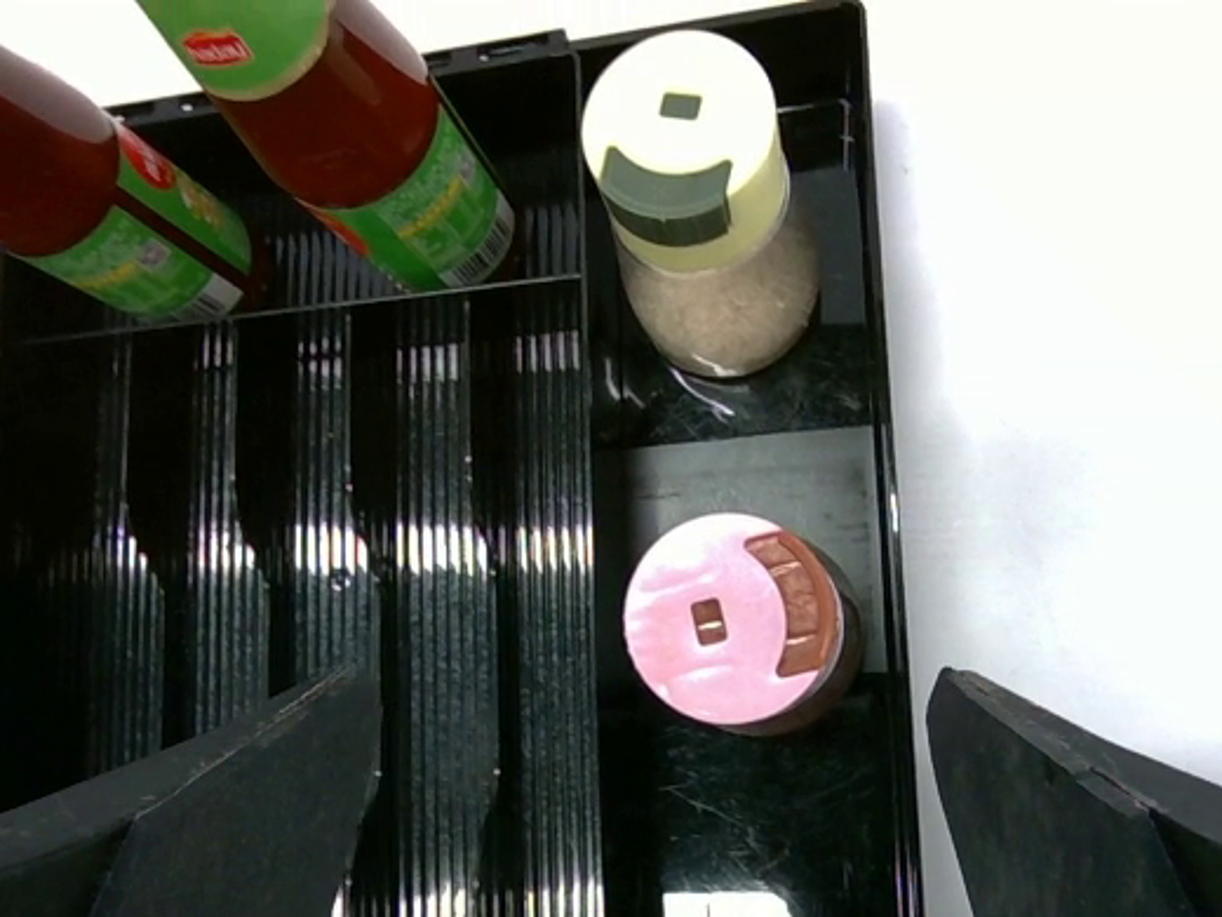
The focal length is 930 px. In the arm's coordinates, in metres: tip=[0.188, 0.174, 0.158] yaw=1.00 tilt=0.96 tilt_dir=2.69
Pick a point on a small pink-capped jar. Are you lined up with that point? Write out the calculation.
Small pink-capped jar: at (741, 621)
Where the gripper would land, going straight down: (696, 680)
Offset right in the picture ≈ 0.010 m
Offset up in the picture ≈ 0.012 m
Picture right, in the arm's axes = (cos(yaw), sin(yaw)) = (cos(1.00), sin(1.00)) = (0.540, 0.841)
Picture up, in the arm's axes = (-sin(yaw), cos(yaw)) = (-0.841, 0.540)
Move = offset right × picture right + offset up × picture up = 0.010 × (0.540, 0.841) + 0.012 × (-0.841, 0.540) = (-0.005, 0.015) m
Goal = tip + move = (0.188, 0.174) + (-0.005, 0.015) = (0.183, 0.189) m
Distance to move = √((-0.005)² + 0.015²) = 0.016 m
Lined up (within 0.02 m)? 0.016 < 0.02, so yes
